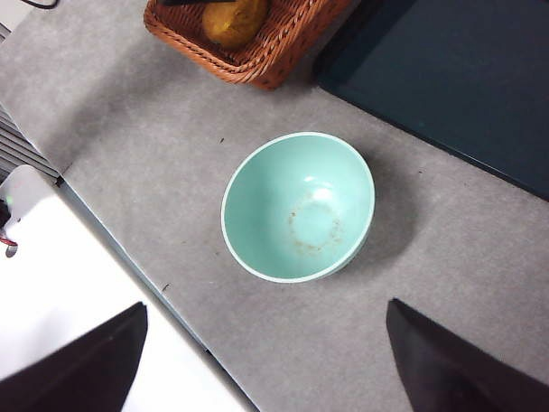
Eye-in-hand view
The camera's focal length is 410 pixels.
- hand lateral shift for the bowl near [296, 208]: 25mm right
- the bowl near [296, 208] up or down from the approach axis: down
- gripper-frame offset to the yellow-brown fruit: 34mm left; 107mm up; 354mm forward
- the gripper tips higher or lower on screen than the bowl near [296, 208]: lower
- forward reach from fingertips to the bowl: 233mm
